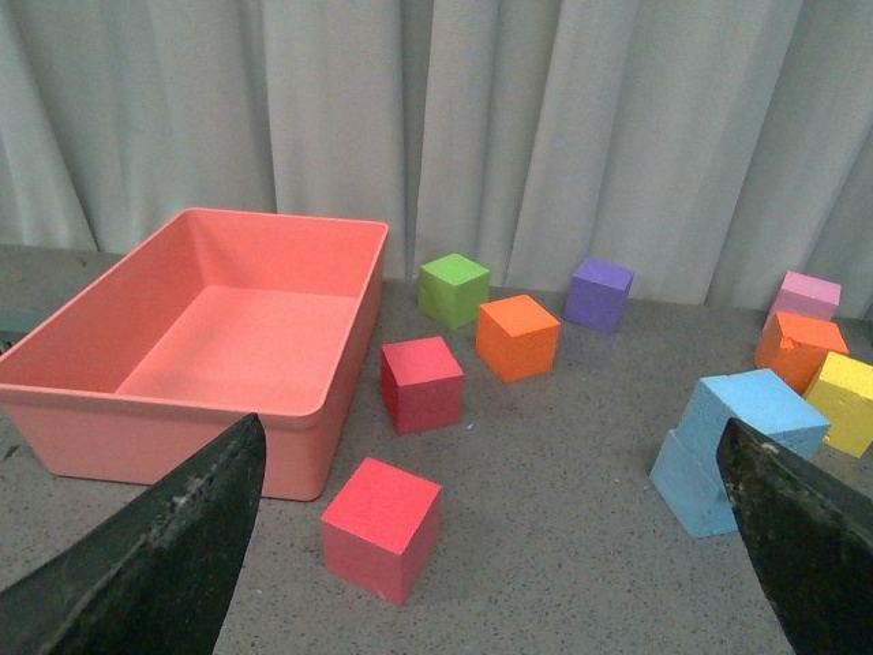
Question: Is the purple block at (602, 283) wider than what fits between fingers that open to 3.7 centimeters? Yes or no?
Answer: yes

Question: Up or down in the image: which way must the yellow block at (840, 389) move to reach the smooth blue block at (696, 497)?
Answer: down

Question: Is it left or right that the purple block at (602, 283) needs to move in order to be horizontally centred in the image?
Answer: left

Question: Which way in the image, up or down, should the robot move the purple block at (602, 283) to put it at the red block at (379, 524)?
Answer: down

Question: Depth relative to the camera, the purple block at (602, 283) vs the smooth blue block at (696, 497): closer or farther?
Answer: farther

Question: Does the yellow block at (840, 389) need to be pushed right or left to be horizontally centred in the photo?
Answer: left

